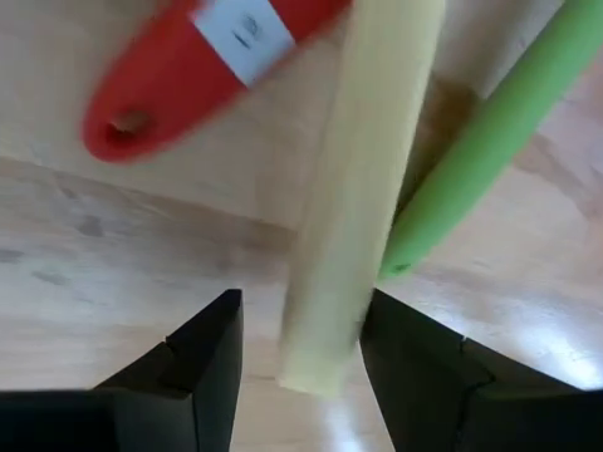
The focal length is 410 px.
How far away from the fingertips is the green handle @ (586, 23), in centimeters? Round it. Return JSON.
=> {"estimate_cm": 8}
